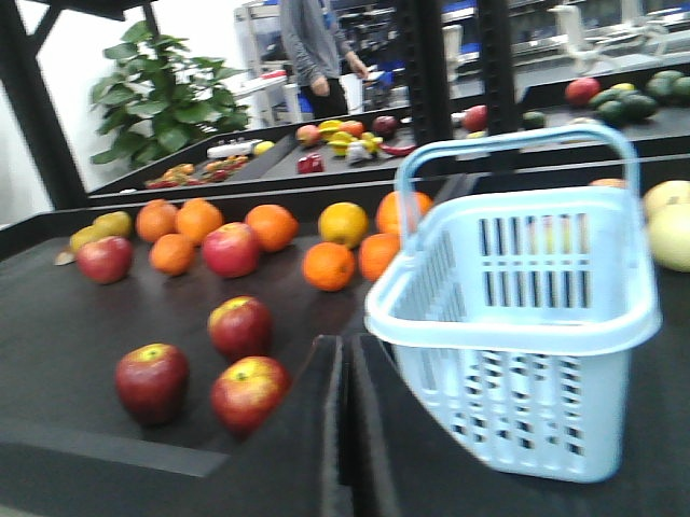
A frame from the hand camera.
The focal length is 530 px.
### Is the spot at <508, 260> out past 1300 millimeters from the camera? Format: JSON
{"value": false}

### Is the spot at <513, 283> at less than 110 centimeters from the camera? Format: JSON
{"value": true}

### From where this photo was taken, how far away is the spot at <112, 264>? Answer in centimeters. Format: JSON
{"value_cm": 101.7}

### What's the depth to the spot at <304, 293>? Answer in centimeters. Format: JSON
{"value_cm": 81.5}

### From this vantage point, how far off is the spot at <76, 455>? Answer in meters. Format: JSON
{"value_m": 0.454}

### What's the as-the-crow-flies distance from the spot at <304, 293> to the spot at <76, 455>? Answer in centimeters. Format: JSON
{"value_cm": 41.0}

